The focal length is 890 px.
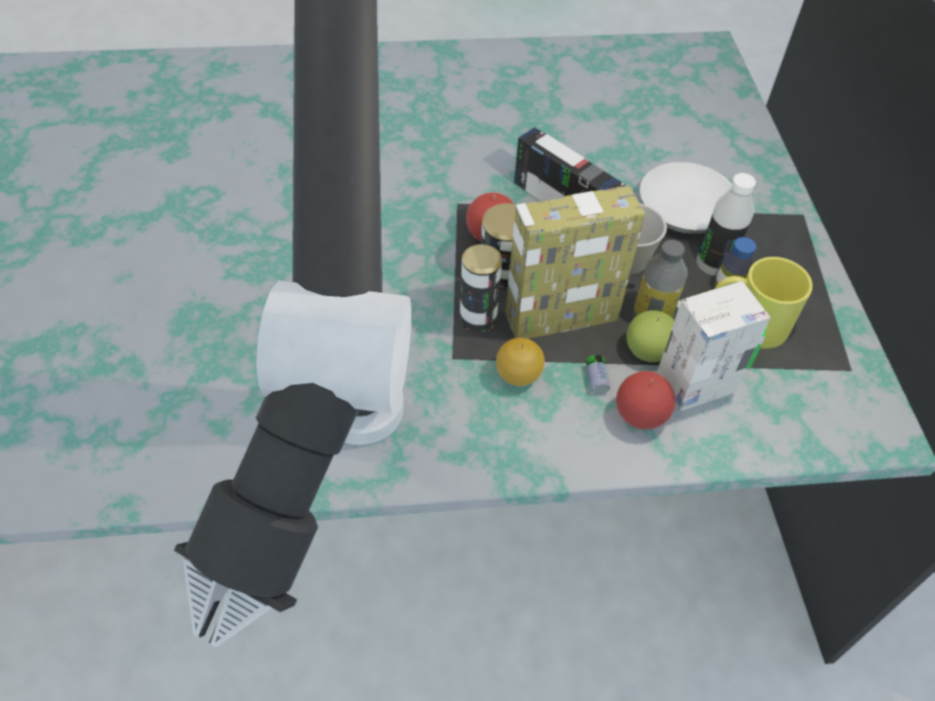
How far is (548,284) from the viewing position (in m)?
1.189

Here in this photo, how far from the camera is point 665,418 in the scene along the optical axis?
1.151 metres

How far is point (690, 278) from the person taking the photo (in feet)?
4.450

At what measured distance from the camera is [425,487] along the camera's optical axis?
3.694ft

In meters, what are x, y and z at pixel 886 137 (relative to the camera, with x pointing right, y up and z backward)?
(0.703, 0.358, -1.488)

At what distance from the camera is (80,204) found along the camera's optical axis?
4.649ft

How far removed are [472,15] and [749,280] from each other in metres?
2.317

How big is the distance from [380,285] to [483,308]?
59.5cm

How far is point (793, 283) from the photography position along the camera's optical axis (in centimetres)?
126.5

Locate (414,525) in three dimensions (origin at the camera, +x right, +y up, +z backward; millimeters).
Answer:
(-118, -392, -1986)

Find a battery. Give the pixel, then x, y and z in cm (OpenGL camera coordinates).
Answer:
(597, 374), at (17.8, -3.3, -121.1)

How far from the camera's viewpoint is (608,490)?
1135 mm

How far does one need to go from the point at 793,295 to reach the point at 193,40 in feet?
8.210

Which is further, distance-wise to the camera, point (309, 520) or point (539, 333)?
point (539, 333)

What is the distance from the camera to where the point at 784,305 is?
3.946 feet

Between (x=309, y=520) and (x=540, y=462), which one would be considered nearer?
(x=309, y=520)

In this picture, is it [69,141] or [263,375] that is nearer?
[263,375]

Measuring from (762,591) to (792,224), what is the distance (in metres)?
0.878

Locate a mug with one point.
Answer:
(780, 287)
